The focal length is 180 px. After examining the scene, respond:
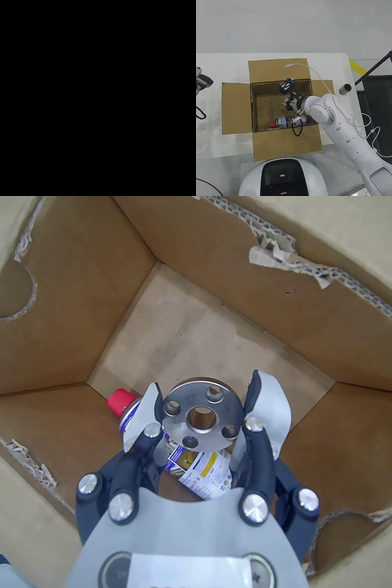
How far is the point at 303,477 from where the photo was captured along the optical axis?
0.168m

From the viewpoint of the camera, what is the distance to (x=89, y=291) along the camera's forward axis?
7.21 inches

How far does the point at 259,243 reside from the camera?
0.088 metres

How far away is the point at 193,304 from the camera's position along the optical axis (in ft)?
0.781

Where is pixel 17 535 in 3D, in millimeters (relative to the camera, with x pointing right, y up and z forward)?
(-162, -130, 144)

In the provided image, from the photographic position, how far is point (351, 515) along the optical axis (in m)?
0.108

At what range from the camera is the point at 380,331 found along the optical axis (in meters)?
0.087

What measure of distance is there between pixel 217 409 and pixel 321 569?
0.404 feet

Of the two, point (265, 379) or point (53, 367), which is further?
point (53, 367)

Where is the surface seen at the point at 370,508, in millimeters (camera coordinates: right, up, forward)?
(109, -73, 99)

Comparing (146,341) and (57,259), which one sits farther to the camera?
(146,341)

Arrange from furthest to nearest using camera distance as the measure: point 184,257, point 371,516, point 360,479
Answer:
1. point 184,257
2. point 360,479
3. point 371,516

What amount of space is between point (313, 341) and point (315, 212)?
11.3 cm

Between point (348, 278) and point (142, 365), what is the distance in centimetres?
24.4

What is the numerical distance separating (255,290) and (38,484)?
23.9 centimetres

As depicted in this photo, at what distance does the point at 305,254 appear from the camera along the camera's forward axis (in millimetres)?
81

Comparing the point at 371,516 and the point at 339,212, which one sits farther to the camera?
the point at 371,516

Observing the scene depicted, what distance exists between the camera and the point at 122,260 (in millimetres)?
190

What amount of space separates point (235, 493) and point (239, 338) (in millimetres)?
207

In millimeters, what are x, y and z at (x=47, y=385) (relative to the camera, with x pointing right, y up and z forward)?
(-188, 8, 218)

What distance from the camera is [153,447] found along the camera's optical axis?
0.292ft

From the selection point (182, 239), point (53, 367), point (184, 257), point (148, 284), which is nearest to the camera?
point (182, 239)

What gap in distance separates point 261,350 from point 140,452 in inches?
8.01
